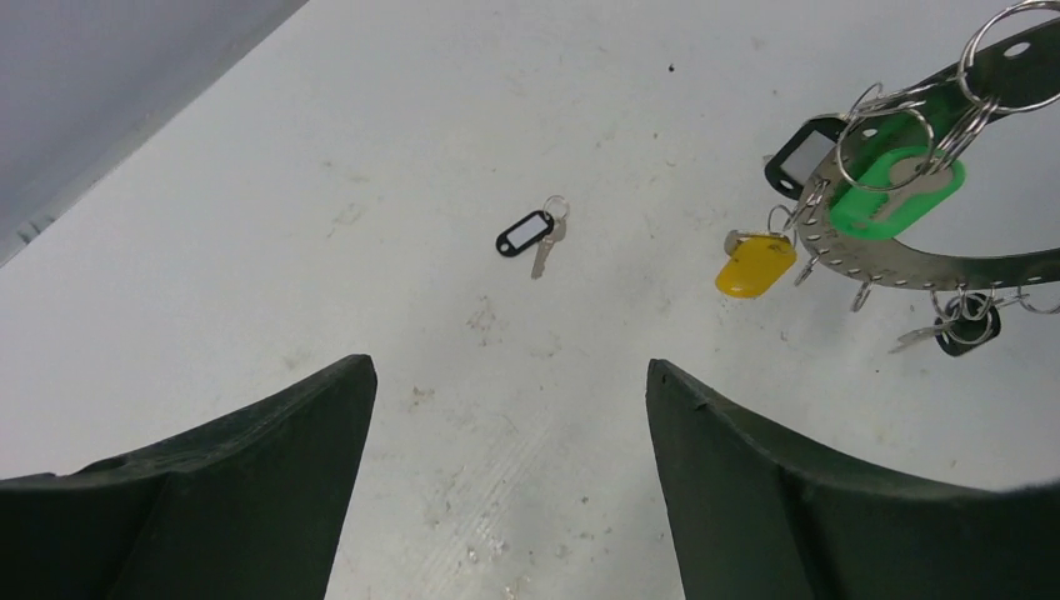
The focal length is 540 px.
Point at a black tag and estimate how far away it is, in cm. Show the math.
Location: (524, 234)
Endpoints: (499, 250), (550, 216)
Size in the image = sqrt((550 - 499)^2 + (250 - 216)^2) = 61 px
Real size: about 4.7 cm
Depth = focal length * real size / size in the image = 540 * 4.7 / 61 = 41.6 cm
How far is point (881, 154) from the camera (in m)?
0.149
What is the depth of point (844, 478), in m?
0.070
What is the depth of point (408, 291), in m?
0.399
